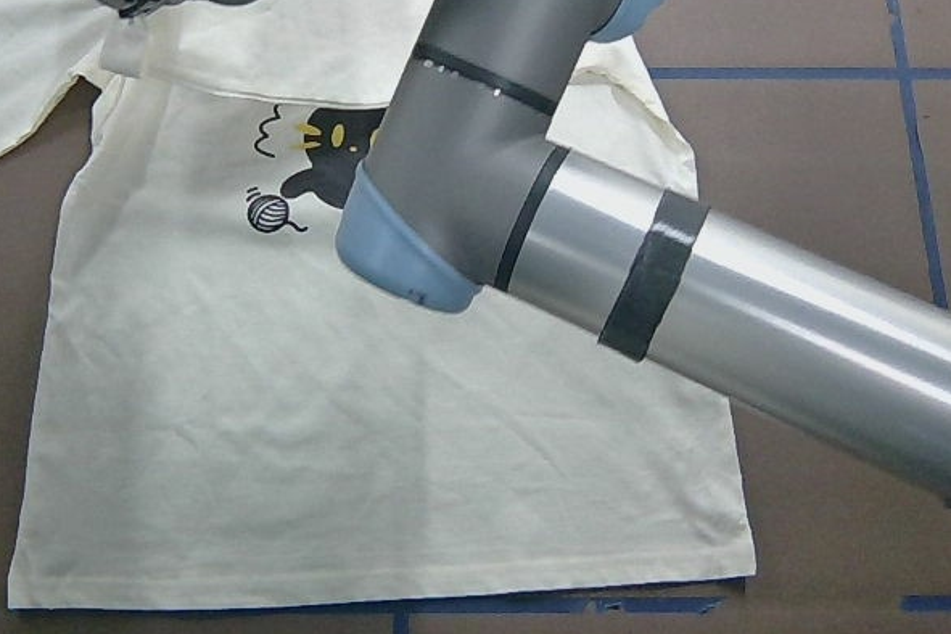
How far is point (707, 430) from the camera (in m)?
0.80
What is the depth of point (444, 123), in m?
0.51
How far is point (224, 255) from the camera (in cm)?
84.0
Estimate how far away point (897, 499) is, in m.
0.79
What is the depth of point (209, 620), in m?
0.75
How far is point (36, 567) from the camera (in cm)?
75.6
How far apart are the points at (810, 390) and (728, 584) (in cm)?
33.5
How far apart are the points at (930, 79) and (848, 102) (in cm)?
6.9
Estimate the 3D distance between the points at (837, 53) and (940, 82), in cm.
8.3
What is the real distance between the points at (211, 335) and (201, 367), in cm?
2.4
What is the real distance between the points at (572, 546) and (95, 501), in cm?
33.0
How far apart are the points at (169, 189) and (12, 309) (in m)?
0.14
